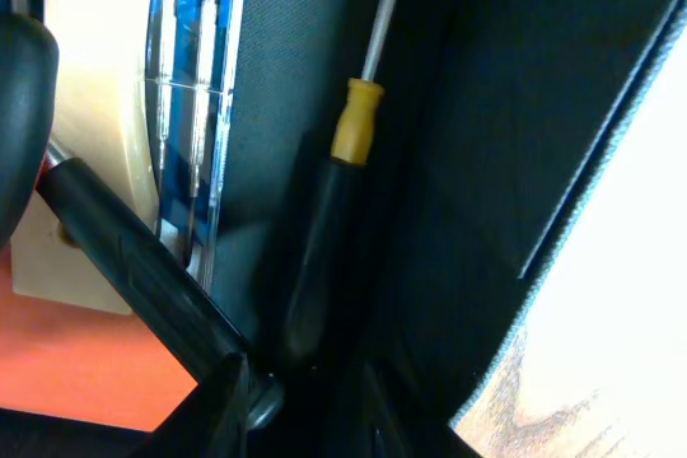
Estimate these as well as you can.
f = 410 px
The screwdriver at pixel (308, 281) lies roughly 38mm from the fingertips.
